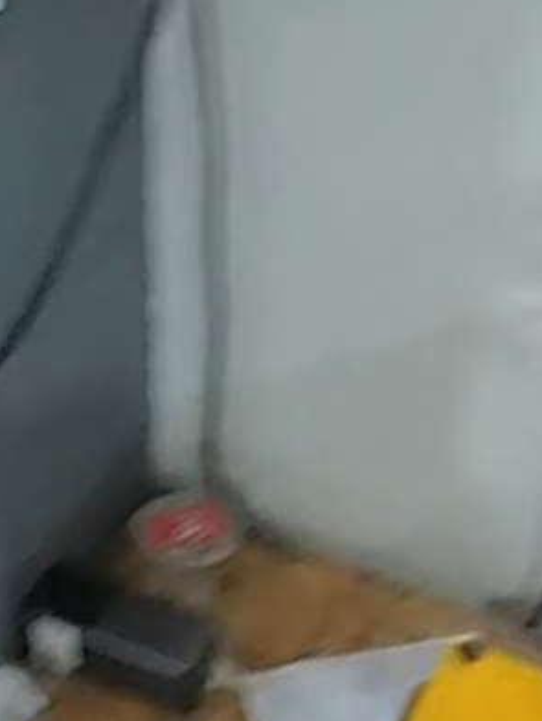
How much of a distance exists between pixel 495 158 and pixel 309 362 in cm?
20.1

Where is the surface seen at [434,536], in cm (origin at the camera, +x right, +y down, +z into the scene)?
(12.0, 13.0, 93.6)

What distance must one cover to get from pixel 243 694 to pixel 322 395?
21.9 centimetres

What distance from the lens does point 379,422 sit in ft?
3.017

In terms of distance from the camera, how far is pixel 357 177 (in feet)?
2.773

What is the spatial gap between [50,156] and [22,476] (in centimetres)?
25.4

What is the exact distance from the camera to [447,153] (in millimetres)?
823

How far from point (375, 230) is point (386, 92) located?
9.9 centimetres

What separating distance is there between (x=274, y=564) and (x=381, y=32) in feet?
1.298

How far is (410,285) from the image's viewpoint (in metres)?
0.873

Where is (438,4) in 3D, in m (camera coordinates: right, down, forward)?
(0.104, -0.222, 0.776)

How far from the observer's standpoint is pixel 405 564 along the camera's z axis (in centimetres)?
94.5

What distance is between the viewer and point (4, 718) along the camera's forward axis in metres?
0.805

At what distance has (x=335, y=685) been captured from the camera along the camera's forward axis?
34.17 inches

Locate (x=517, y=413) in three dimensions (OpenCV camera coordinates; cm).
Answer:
(17.1, 3.7, 88.5)

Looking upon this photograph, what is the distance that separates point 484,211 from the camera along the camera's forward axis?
833mm

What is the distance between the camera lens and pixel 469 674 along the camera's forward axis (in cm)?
68.7
